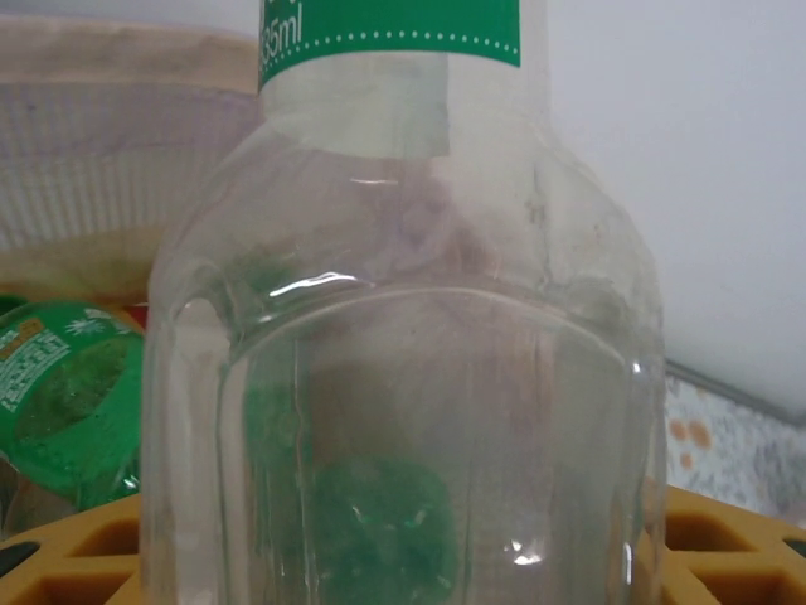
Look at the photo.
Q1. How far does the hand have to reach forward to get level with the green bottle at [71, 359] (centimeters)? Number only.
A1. 7.5

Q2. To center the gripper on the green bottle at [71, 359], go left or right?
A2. left

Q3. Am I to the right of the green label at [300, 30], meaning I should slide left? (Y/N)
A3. Y

